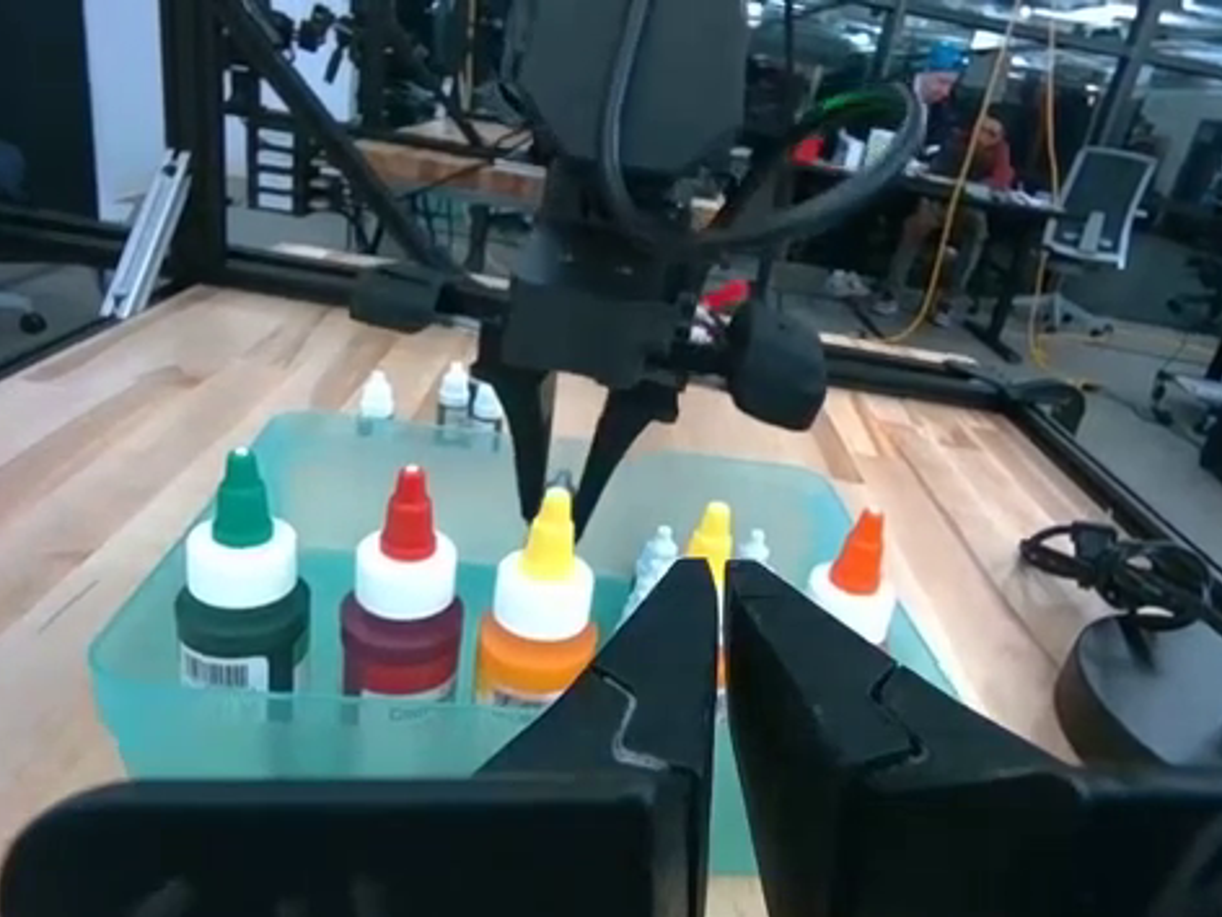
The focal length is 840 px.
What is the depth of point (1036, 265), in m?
3.644
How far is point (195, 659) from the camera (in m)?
0.221
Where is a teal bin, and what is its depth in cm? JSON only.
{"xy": [195, 734], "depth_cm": 22.0}
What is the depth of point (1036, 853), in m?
0.040
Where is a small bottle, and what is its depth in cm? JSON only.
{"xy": [539, 635], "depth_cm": 23.3}
